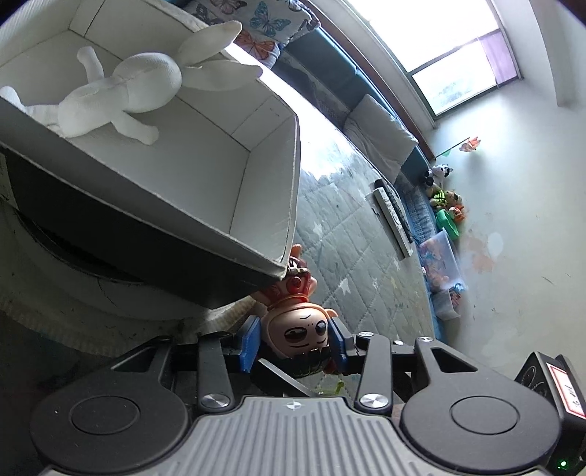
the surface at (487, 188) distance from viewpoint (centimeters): 185.8
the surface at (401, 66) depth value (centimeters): 201.4
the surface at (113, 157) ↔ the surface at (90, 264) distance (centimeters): 7.5
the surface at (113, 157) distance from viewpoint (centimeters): 14.5
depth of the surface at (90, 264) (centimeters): 12.2
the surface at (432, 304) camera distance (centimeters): 167.7
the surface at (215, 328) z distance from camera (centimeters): 16.9
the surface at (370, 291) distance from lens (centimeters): 35.5
